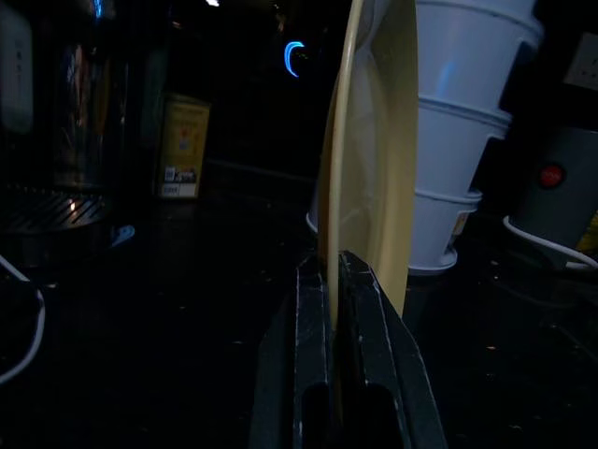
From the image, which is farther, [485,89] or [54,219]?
[485,89]

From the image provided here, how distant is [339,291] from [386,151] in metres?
0.14

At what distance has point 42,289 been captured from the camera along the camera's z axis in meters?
0.28

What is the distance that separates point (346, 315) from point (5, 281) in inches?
11.40

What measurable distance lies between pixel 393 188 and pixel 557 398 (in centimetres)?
23.8

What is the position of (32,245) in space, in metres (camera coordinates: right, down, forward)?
(-0.215, 0.021, 0.301)

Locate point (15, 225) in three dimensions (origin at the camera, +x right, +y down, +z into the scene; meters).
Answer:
(-0.229, 0.005, 0.303)

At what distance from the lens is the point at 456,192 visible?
0.45m

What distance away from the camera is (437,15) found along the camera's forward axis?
39.2cm

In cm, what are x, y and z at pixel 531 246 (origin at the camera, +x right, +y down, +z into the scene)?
(39.0, 4.6, 64.3)

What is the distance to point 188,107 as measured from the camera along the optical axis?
50.3 cm

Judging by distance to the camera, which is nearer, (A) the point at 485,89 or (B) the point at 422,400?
(B) the point at 422,400

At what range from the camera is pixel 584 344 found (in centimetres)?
40.8

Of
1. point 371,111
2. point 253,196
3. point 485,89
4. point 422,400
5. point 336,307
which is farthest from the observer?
point 253,196

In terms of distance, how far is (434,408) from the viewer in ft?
0.21

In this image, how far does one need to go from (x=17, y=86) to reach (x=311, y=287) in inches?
15.34

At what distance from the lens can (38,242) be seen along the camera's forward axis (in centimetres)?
30.5

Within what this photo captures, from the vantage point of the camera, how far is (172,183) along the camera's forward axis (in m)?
0.53

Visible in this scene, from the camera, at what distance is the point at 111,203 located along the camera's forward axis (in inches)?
15.95

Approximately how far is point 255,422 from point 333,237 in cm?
4.3

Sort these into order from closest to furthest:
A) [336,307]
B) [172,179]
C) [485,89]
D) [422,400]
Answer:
[422,400] < [336,307] < [485,89] < [172,179]

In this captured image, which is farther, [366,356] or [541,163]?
[541,163]

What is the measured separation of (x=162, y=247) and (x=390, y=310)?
0.36m
